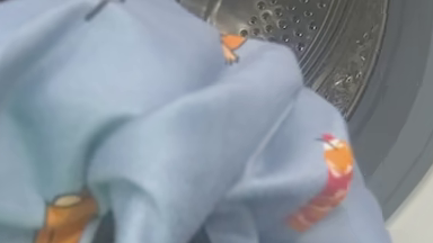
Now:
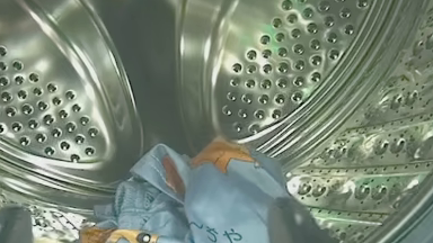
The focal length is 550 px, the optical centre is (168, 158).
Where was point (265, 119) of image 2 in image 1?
hidden
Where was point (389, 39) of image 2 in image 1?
[343, 33]
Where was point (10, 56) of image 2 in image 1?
hidden
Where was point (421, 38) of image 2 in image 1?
[364, 31]
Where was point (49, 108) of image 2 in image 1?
hidden
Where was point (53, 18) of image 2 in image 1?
hidden
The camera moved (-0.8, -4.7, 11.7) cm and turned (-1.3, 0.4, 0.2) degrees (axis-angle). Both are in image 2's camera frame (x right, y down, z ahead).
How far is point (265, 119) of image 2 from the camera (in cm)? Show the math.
In image 1: hidden, so can't triangulate
Depth by eye ≈ 52.7 cm
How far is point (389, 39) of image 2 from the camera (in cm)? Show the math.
In image 1: (343, 33)
Lens distortion: small
With the camera's turn undone = (343, 33) rotated by (1.3, -0.4, -0.2) degrees = (339, 19)
Disparity in x = 339 − 389 = -50 px
Pixels from centre = 339 − 168 = 171 px
Depth = (focal length × move right − pixels from centre × move ahead) ÷ disparity = (550 × (-0.8) − 171 × 11.7) ÷ (-50) = (-440 − 2000.7) ÷ (-50) = -2440.7 ÷ (-50) = 48.8 cm
